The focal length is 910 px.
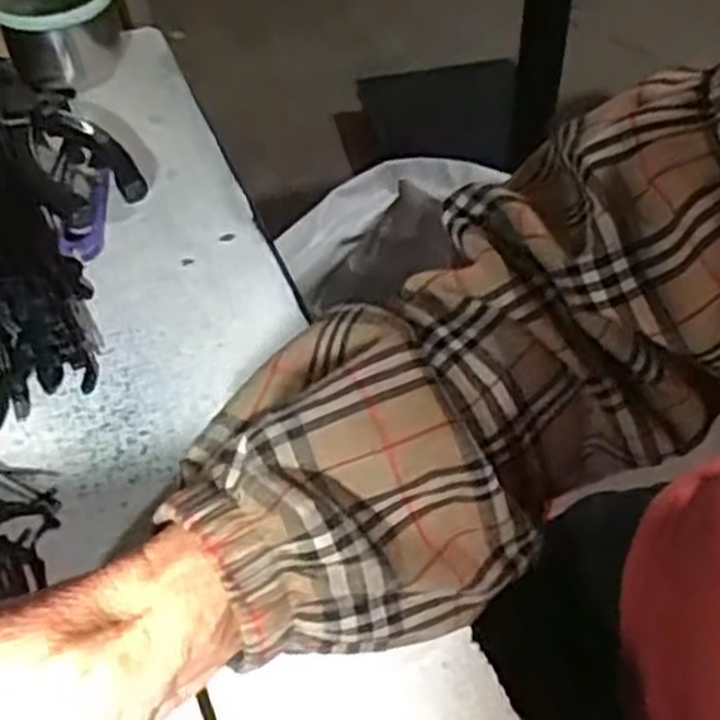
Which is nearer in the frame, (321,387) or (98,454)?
(321,387)

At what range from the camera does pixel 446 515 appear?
0.286 metres

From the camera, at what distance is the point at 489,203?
33.1 cm

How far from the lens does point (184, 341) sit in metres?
0.415

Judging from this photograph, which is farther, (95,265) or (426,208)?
(426,208)

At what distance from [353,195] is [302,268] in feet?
0.306

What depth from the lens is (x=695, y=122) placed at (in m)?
0.284

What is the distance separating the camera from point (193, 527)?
0.258 metres

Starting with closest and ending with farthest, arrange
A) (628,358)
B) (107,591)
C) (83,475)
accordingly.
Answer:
(107,591) < (628,358) < (83,475)

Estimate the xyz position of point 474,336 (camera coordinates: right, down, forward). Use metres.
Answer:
(0.040, -0.008, 0.311)

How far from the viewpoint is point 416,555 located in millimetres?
274

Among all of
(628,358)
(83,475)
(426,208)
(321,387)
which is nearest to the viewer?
(321,387)

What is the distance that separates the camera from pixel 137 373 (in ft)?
1.328

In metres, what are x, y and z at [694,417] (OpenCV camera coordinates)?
(0.124, 0.021, 0.329)

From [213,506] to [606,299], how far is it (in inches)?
5.35

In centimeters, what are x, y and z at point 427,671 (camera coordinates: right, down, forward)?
(2.3, 10.6, 31.0)

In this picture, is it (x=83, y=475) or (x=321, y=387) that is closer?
(x=321, y=387)

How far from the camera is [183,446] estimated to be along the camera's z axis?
14.88 inches

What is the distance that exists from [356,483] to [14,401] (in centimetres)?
18.5

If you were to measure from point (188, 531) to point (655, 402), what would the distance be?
17.5 centimetres

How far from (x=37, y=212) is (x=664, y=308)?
1.019 feet

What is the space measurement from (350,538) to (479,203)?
0.453 ft

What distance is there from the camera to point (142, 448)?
0.378 meters
